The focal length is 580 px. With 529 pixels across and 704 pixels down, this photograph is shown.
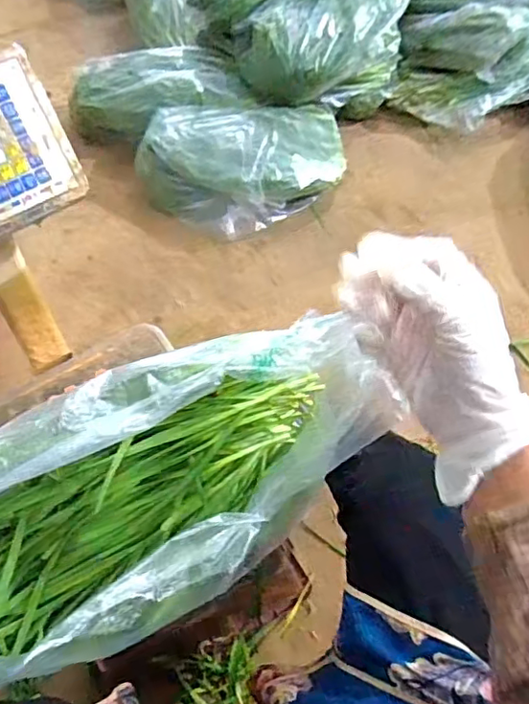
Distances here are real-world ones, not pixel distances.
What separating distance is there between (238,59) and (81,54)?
0.616 meters

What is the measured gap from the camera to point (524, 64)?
4.403ft

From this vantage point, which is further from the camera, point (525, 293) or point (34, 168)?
point (525, 293)

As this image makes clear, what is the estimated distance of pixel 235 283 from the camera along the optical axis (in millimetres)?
1141

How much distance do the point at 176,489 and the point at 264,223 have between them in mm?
763

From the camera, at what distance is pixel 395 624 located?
48.8cm

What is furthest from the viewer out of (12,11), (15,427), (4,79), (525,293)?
(12,11)

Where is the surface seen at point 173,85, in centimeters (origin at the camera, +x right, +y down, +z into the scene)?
(-18.5, -50.8, 123.0)

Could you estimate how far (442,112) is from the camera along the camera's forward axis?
1.374m

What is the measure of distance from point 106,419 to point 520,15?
1.264 metres

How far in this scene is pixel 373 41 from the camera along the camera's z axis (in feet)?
4.211

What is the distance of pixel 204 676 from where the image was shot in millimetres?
761

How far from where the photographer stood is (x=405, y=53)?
1383mm

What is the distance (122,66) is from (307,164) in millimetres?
457

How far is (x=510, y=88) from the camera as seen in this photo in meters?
1.352

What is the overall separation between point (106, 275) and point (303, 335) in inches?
30.43

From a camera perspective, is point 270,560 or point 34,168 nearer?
point 34,168

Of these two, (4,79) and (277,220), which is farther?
(277,220)

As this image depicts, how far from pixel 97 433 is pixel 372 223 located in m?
0.898

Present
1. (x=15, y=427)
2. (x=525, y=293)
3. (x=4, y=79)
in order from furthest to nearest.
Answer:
(x=525, y=293), (x=4, y=79), (x=15, y=427)

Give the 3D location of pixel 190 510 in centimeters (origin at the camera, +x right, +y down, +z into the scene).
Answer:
(-7.5, 16.1, 55.2)

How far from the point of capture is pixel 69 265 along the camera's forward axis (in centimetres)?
118.1

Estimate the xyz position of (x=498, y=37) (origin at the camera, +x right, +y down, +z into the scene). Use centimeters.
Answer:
(45.1, -59.7, 129.6)
